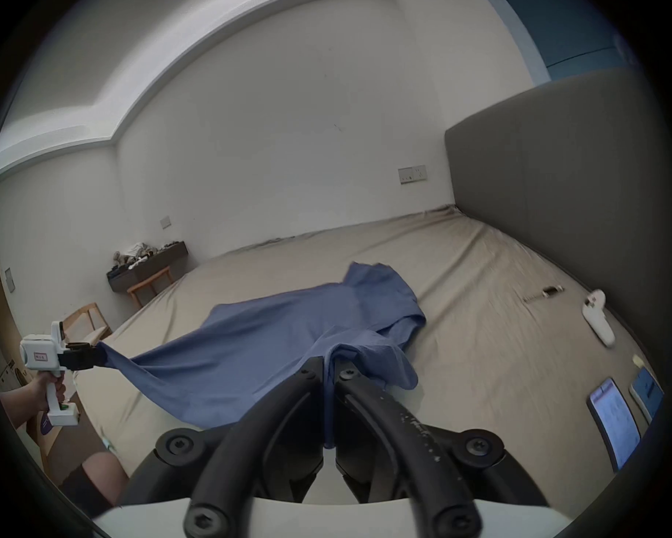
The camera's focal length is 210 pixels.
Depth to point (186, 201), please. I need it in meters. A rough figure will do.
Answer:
It's about 1.47 m away.
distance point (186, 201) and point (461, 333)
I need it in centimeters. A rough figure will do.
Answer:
Around 204 cm, point to point.
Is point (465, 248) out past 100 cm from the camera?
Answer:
no
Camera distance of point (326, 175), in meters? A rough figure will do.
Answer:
It's 1.25 m away.
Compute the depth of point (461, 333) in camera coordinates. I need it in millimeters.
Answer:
About 328 mm from the camera.
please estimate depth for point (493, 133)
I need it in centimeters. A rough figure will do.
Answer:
50 cm, roughly.
